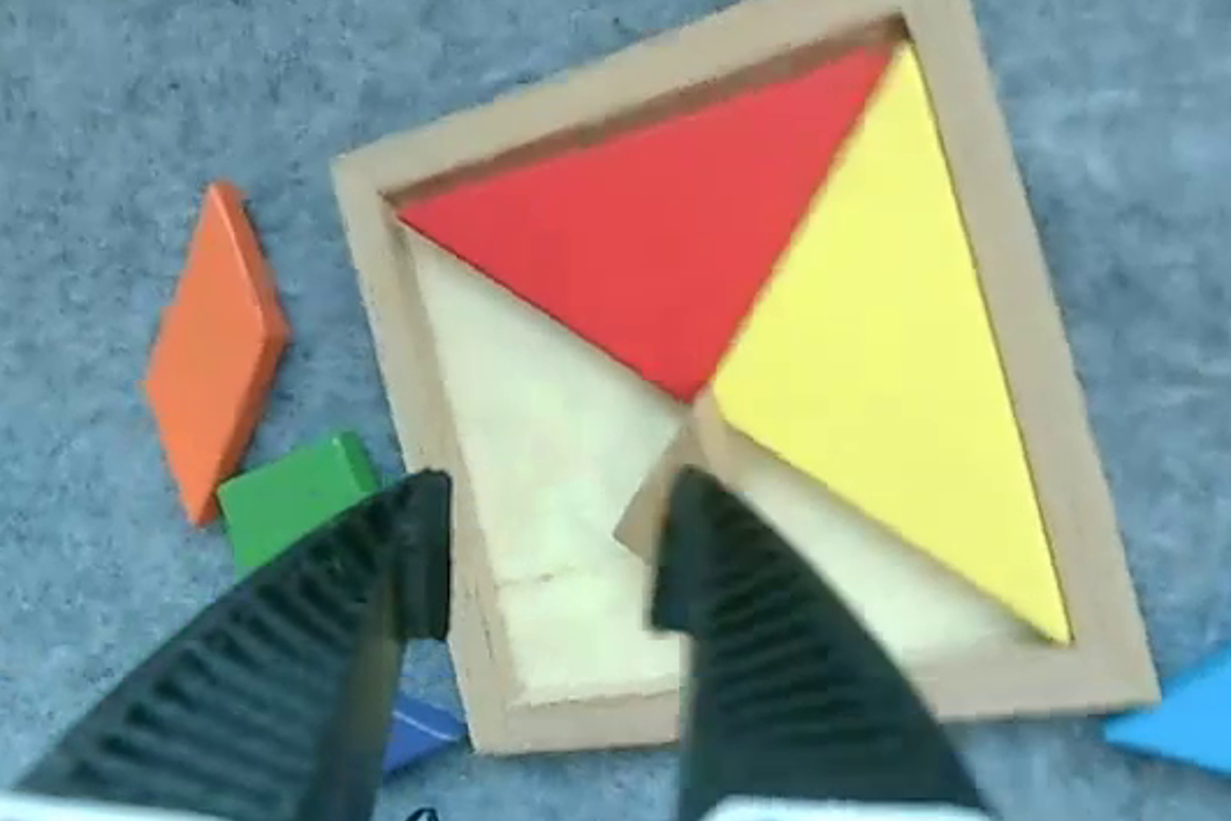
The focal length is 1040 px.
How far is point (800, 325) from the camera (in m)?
0.174
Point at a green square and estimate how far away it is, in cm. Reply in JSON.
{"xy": [279, 502], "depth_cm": 21.9}
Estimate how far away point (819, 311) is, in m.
0.173
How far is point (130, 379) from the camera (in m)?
0.243
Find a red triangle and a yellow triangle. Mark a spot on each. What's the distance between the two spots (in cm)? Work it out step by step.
Red triangle: pixel (645, 237), depth ≈ 18.4 cm
Yellow triangle: pixel (861, 369), depth ≈ 17.1 cm
Difference across the image ≈ 4.0 cm
Depth difference = 18.4 − 17.1 = 1.3 cm
Distance = √(difference across the image² + depth difference²) = √(4.0² + 1.3²) = 4.2 cm
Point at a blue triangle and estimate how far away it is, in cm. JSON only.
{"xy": [1185, 729], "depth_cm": 15.7}
